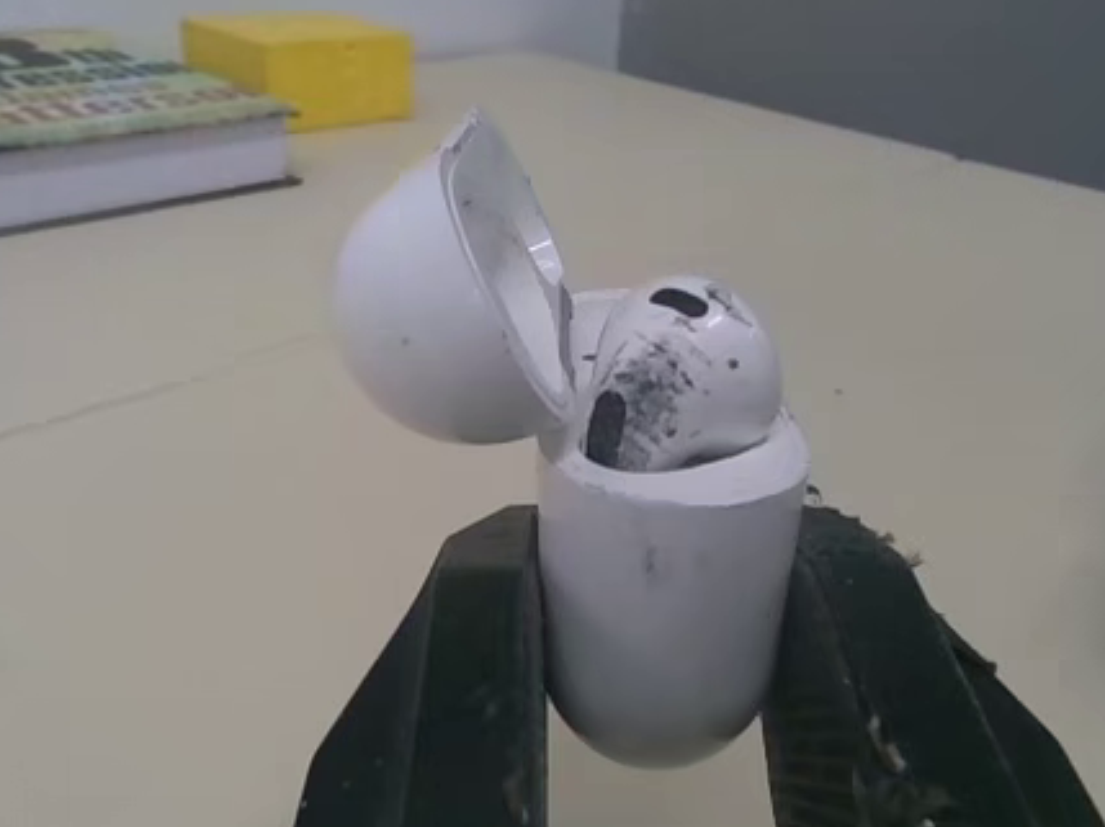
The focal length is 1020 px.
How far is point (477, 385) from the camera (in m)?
0.071
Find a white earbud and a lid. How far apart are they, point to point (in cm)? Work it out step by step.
White earbud: at (686, 369), depth ≈ 7.2 cm
Lid: at (452, 300), depth ≈ 6.8 cm
Offset across the image ≈ 1.7 cm
Depth offset = 7.2 - 6.8 = 0.4 cm
Straight-line distance = √(offset across the image² + depth offset²) = √(1.7² + 0.4²) = 1.7 cm
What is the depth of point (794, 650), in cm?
7.5
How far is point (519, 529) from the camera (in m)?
0.082
